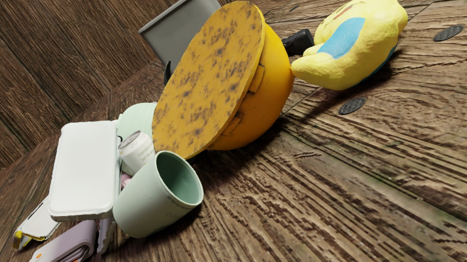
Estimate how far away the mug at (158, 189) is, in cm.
61.1
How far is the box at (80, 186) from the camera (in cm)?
71.6
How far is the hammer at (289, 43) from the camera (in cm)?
86.4
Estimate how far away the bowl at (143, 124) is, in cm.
85.0
